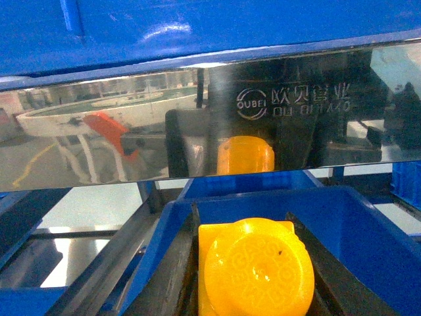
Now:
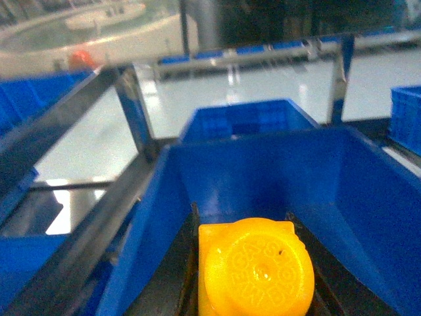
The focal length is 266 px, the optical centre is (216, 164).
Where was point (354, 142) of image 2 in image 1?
[355, 201]
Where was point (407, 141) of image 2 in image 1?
[411, 198]
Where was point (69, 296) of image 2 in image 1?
out of view
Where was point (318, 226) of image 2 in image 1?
hidden
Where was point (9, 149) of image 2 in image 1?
[19, 202]
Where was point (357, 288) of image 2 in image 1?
on the gripper
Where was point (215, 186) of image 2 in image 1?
hidden
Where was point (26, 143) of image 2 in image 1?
[36, 195]
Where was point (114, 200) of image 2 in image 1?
[115, 252]
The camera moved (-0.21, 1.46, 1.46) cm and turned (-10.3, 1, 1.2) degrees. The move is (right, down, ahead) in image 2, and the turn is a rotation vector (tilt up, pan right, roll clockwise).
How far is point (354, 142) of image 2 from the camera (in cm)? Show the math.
Match in image 1: (355, 201)
Lens distortion: small
Without the rotation = (355, 201) rotated by (10.3, -1, -1.2) degrees = (348, 150)
Disparity in y = 150 - 142 = 8 px, too small to triangulate
Estimated depth ≈ 47.2 cm
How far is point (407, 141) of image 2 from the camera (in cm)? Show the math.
Match in image 1: (411, 198)
Lens distortion: small
Without the rotation = (411, 198) rotated by (10.3, -1, -1.2) degrees = (403, 146)
Disparity in y = 146 - 141 = 5 px, too small to triangulate
Estimated depth ≈ 79.7 cm
